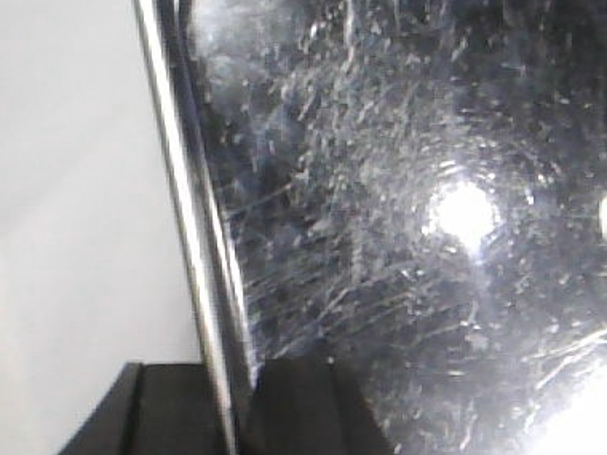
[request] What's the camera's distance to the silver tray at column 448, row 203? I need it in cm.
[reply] 15.1 cm.
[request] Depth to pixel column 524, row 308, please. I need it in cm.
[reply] 15.3 cm.
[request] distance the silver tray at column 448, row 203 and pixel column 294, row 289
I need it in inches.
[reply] 1.3 in.
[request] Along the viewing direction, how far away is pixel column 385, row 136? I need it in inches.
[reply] 5.7 in.
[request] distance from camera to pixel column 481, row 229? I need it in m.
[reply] 0.154 m.
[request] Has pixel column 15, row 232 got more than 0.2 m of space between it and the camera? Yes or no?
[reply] Yes.
